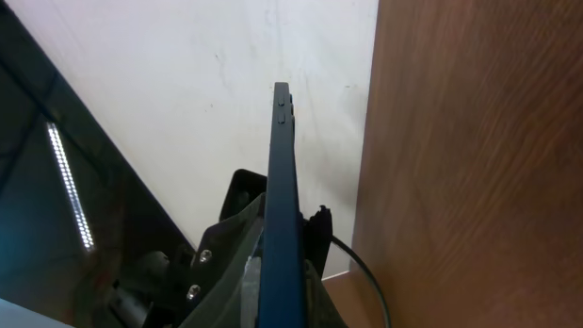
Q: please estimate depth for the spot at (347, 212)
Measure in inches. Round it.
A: 29
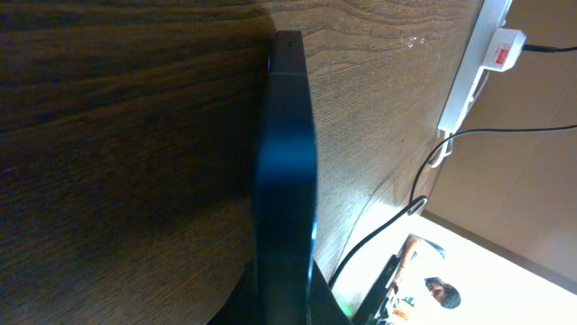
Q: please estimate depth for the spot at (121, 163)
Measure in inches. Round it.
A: 3
